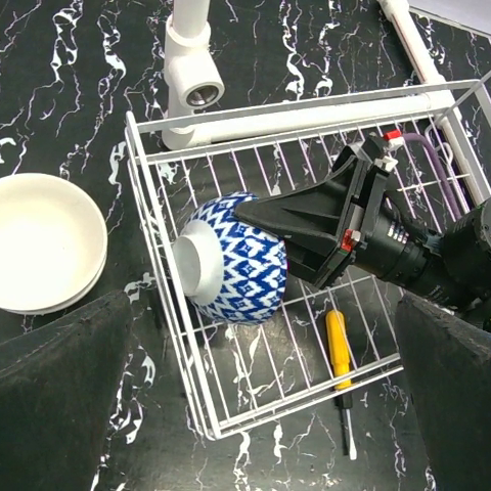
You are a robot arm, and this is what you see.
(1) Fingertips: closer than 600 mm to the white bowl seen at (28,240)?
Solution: yep
